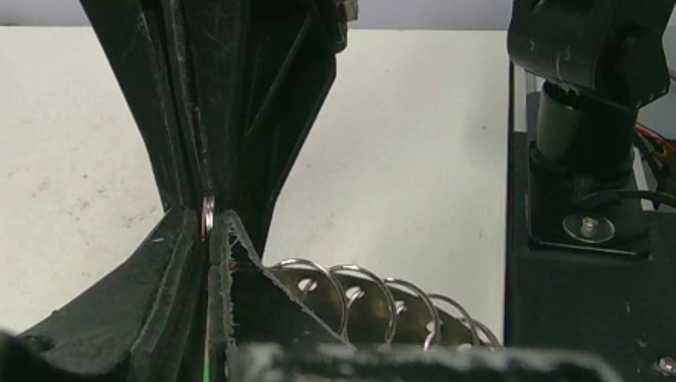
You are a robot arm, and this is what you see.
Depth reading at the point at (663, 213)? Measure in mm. 485 millimeters
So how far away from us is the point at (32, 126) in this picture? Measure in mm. 623 millimeters
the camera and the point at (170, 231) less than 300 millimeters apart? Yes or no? yes
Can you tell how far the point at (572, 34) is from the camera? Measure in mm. 424 millimeters
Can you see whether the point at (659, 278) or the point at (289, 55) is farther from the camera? the point at (659, 278)
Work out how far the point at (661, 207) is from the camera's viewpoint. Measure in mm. 499 millimeters
